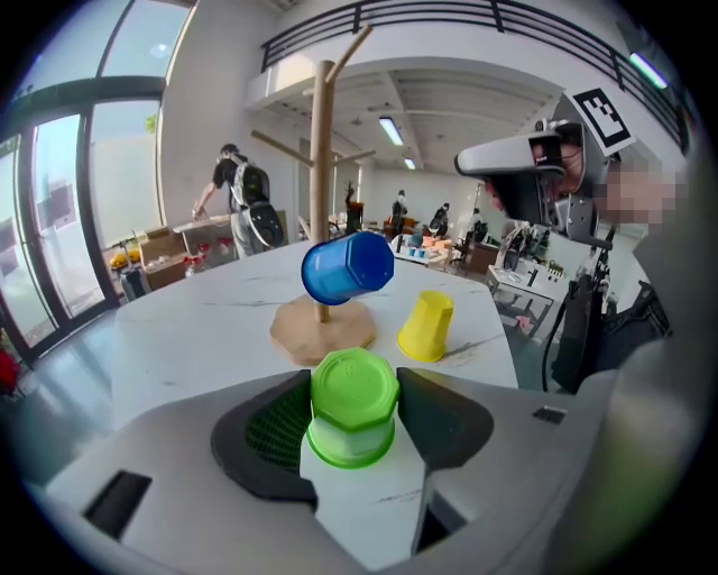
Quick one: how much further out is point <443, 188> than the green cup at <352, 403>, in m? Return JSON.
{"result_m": 4.78}
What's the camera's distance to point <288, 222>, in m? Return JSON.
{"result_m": 3.21}
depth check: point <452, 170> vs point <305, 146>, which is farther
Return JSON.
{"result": "point <452, 170>"}
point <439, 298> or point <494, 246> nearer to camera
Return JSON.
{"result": "point <439, 298>"}
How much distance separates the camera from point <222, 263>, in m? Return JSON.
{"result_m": 1.74}
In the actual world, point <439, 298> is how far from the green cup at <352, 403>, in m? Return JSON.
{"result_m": 0.17}
